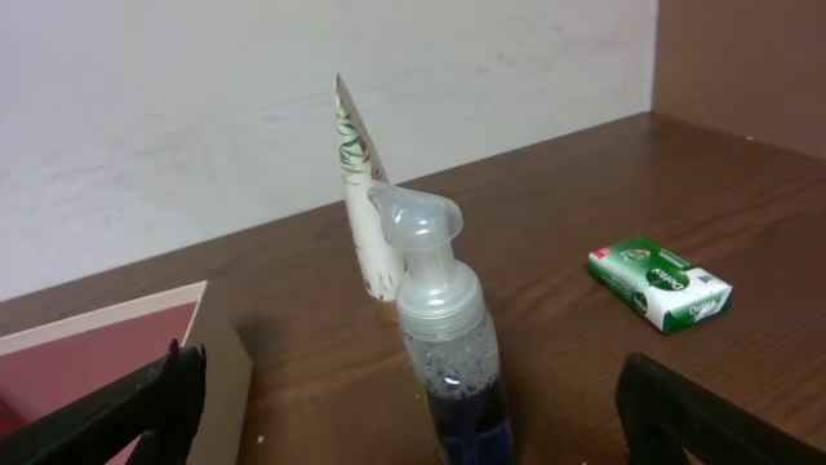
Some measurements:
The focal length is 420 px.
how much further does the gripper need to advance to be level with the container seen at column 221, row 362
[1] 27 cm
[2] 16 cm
[2] 16 cm
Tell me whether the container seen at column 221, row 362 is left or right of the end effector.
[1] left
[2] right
[1] left
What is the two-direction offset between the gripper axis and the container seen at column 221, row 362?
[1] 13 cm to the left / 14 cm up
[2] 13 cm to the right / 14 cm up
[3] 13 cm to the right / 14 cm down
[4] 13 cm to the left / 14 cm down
[4] 13 cm to the left / 14 cm down
